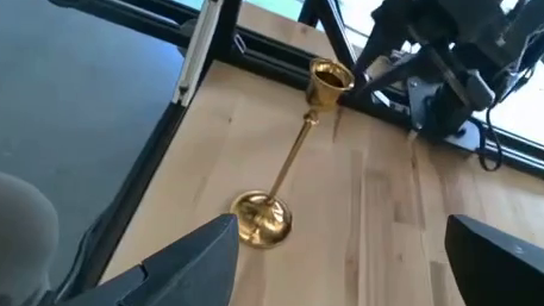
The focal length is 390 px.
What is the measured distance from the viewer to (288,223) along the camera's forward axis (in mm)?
410

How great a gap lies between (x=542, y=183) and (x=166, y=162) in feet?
1.919

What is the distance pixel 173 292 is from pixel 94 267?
11.97 inches

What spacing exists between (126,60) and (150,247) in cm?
155.0

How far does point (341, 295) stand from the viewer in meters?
0.373

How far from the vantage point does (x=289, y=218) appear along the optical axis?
1.359 feet

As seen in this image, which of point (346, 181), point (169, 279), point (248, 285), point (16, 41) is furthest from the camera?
point (16, 41)

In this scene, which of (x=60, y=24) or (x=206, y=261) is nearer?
(x=206, y=261)

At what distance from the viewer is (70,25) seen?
179.6 cm

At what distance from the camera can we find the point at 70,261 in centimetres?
32.8

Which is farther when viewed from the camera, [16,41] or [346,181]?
[16,41]

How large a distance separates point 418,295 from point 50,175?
4.097 ft

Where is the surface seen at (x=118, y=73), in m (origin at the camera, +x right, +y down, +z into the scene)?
(-0.627, -0.328, 1.681)

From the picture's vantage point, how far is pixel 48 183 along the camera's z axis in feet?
4.203

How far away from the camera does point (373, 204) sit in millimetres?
462

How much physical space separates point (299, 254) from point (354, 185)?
129mm

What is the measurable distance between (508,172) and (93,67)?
5.210ft

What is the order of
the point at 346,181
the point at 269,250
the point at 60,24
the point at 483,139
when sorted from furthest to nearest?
the point at 60,24
the point at 483,139
the point at 346,181
the point at 269,250

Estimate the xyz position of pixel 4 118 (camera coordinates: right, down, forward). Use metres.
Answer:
(-0.894, -0.114, 1.401)

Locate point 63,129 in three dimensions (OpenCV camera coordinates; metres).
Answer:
(-0.720, -0.081, 1.433)

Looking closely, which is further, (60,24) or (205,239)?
(60,24)

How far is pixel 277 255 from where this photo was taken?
1.261 ft

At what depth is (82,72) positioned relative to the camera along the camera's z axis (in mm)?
1635
